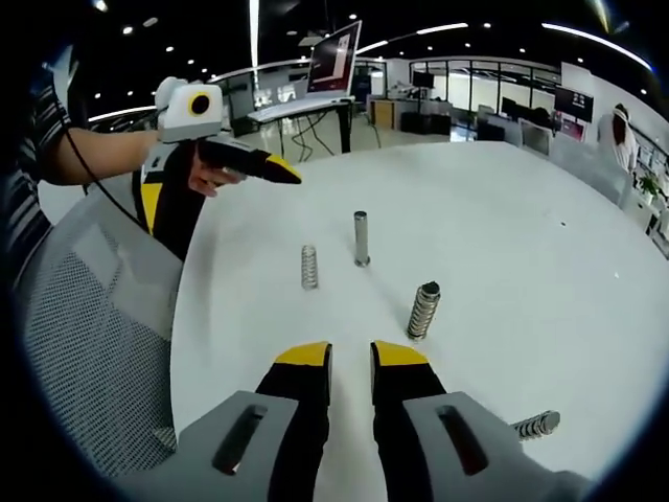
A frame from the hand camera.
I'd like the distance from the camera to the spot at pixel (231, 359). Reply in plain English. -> Depth: 5.8 in.
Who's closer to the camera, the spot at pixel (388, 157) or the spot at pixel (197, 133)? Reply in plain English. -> Should be the spot at pixel (197, 133).
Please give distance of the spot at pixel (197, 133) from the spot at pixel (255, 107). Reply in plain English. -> Roughly 200.4 in in a straight line.
